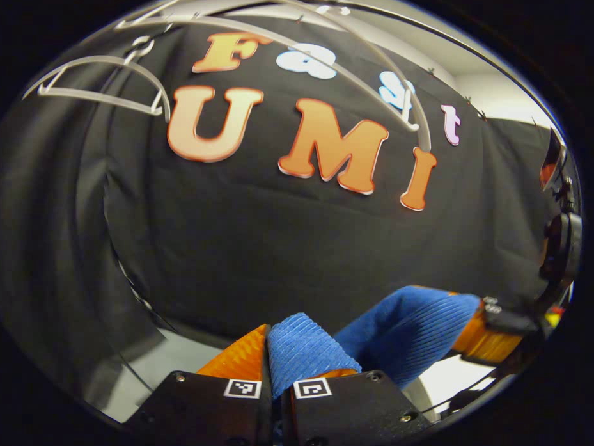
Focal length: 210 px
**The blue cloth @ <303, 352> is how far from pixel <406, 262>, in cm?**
About 91.3 cm.

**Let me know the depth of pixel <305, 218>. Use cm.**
69.0 cm or so.

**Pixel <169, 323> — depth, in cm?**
77.2 cm or so.

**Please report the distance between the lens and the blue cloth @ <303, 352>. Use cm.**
About 8.7 cm.

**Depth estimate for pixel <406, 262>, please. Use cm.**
Depth: 83.5 cm.

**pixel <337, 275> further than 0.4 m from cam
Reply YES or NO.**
YES

